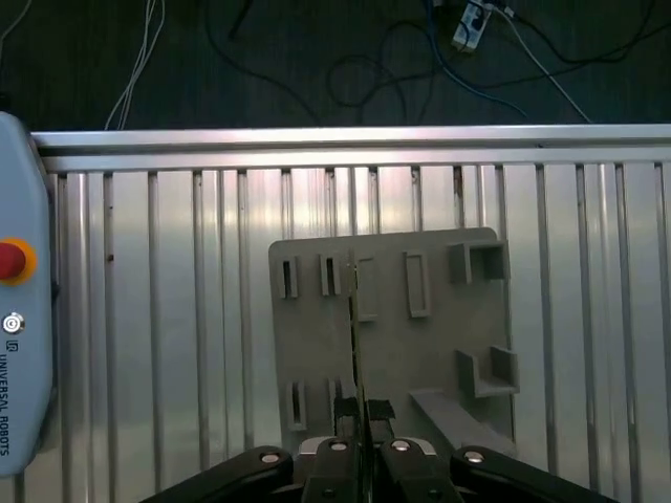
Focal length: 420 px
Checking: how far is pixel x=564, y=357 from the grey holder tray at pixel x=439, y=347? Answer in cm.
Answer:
12.2 cm
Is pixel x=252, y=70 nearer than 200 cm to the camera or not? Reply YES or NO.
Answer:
YES
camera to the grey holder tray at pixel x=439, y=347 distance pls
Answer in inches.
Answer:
14.6 in
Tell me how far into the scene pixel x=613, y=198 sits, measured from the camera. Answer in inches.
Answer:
15.4 in
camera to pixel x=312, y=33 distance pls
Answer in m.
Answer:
1.211 m
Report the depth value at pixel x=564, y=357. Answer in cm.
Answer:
38.4 cm
